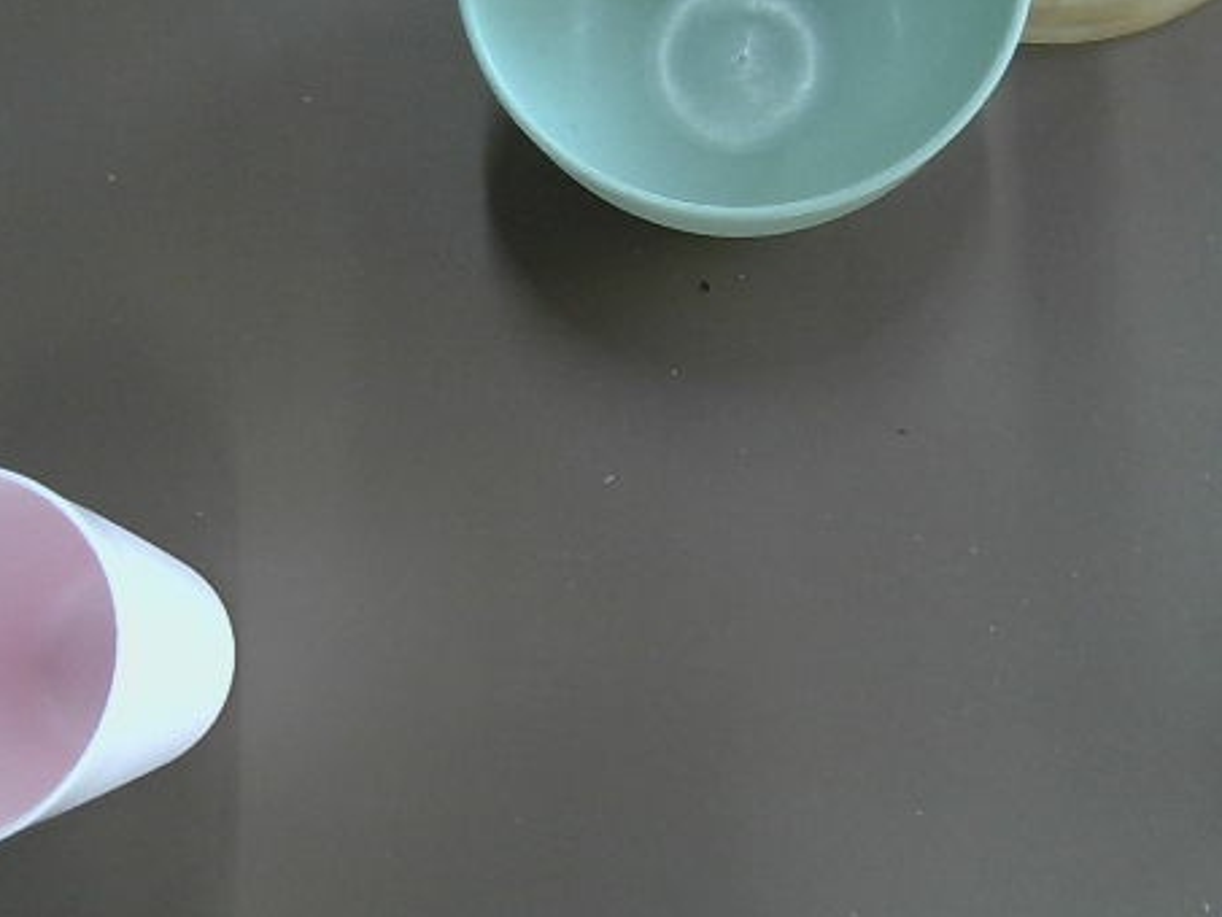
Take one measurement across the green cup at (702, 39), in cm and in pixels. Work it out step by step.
Real size ≈ 12.5 cm
Edges: (470, 39), (1018, 39)
Size in pixels = 1018 − 470 = 548 px
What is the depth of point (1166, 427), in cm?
32.5
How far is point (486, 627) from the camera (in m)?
0.33
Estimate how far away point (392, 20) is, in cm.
35.3
